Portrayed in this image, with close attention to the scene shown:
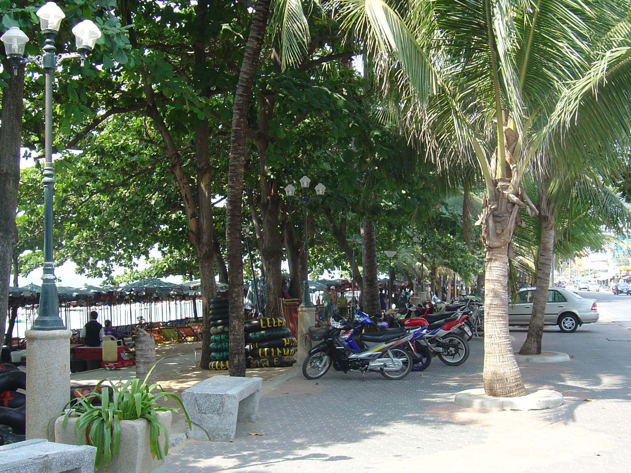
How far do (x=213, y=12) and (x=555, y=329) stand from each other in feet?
58.7

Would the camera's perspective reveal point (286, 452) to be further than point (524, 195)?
No

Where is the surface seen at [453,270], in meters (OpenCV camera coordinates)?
(8.39, 2.06, 37.57)

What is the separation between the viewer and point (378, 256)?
4033cm

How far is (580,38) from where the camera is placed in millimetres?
9064

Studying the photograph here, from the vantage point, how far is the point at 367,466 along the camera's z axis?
623cm

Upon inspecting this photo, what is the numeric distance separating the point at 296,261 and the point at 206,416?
1505 centimetres

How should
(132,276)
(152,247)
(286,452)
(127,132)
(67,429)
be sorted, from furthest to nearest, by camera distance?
(132,276) → (152,247) → (127,132) → (286,452) → (67,429)

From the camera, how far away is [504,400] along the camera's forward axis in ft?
28.9

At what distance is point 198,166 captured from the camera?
45.1 ft

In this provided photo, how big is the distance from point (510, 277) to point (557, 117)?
1098 cm

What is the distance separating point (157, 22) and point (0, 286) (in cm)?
744

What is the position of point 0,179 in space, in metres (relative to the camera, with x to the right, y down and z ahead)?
(-4.07, -0.74, 8.25)

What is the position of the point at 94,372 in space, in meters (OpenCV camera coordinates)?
(-5.32, 3.28, 15.13)

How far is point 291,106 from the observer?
38.9 feet

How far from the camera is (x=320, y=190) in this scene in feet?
54.7

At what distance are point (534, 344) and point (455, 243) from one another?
17.0 metres

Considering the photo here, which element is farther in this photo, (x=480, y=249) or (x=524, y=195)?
(x=480, y=249)

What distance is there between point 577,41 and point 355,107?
553cm

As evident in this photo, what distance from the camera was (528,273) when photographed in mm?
20125

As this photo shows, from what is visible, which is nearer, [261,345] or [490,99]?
[490,99]

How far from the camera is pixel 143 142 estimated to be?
749 inches

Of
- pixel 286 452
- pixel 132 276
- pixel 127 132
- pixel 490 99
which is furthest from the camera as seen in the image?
pixel 132 276
